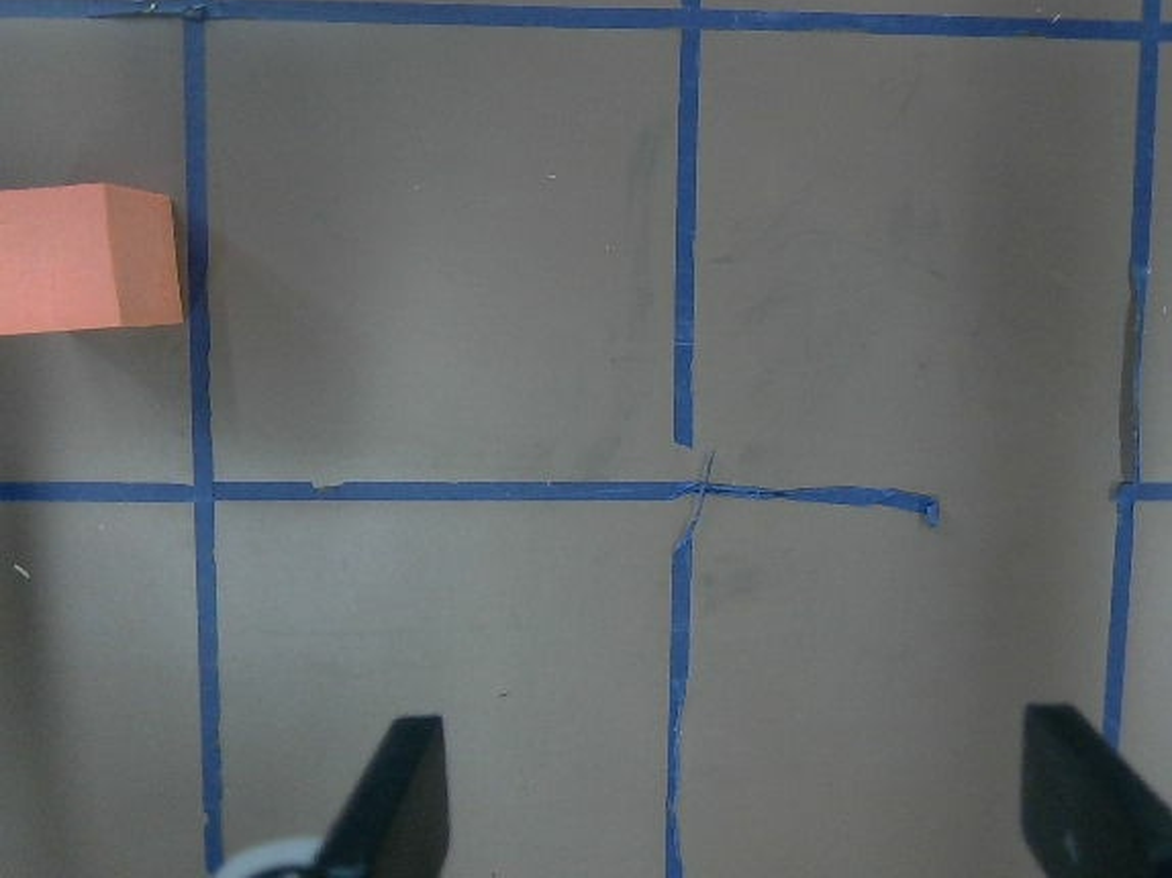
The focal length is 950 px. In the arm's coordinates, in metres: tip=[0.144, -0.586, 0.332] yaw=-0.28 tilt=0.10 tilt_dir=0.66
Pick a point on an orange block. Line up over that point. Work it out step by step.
Orange block: at (88, 254)
Where the gripper would land: (651, 486)
Gap right in the image: about -0.245 m
Gap up in the image: about 0.116 m
Image right, in the arm's axes = (cos(yaw), sin(yaw)) = (cos(-0.28), sin(-0.28)) = (0.961, -0.276)
Image up, in the arm's axes = (-sin(yaw), cos(yaw)) = (0.276, 0.961)
Move = gap right * image right + gap up * image up = -0.245 * (0.961, -0.276) + 0.116 * (0.276, 0.961) = (-0.203, 0.179) m
New position = tip + move = (0.144, -0.586) + (-0.203, 0.179) = (-0.059, -0.407) m
Length of the move = sqrt((-0.203)^2 + 0.179^2) = 0.271 m
Already lined up (within 0.02 m)? 0.271 >= 0.02, so no
